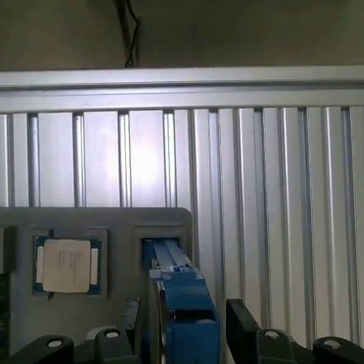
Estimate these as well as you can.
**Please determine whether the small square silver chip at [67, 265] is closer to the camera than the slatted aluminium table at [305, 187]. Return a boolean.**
True

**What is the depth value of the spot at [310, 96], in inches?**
Approx. 11.5 in.

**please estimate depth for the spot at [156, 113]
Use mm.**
Approx. 279 mm.

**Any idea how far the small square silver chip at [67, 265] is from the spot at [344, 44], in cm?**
Approx. 129.6 cm.

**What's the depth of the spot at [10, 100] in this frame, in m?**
Approx. 0.265 m.

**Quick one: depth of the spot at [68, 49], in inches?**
Approx. 43.0 in.

